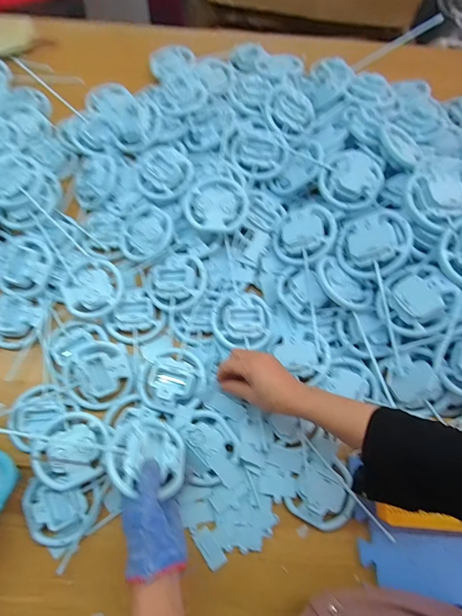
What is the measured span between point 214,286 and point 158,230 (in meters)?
0.136

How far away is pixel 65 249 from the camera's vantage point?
1.926 feet

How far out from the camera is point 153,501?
0.352 meters

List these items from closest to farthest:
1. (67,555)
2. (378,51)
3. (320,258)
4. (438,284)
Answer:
(67,555) < (438,284) < (320,258) < (378,51)

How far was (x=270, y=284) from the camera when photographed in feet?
1.951

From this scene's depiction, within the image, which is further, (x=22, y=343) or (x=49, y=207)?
(x=49, y=207)

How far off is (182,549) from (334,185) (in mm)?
583

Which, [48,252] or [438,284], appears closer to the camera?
[438,284]

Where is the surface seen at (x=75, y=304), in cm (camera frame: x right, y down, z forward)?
(-25.9, -0.4, 54.1)

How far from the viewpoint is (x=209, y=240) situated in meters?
0.595

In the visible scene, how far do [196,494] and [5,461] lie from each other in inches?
10.42

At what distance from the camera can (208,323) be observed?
546 millimetres

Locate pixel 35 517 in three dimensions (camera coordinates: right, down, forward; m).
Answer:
(-0.265, 0.285, 0.411)

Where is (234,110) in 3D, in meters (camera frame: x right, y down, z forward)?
(0.005, -0.380, 0.690)

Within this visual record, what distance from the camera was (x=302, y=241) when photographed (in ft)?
1.870

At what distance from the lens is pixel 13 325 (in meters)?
0.534

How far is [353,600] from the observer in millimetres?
338

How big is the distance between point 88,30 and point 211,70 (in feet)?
1.226

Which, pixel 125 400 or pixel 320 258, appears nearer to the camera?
pixel 125 400

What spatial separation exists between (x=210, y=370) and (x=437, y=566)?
0.434m

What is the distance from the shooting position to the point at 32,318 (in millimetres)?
540

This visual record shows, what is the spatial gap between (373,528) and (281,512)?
5.36 inches

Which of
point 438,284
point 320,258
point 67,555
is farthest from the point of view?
point 320,258
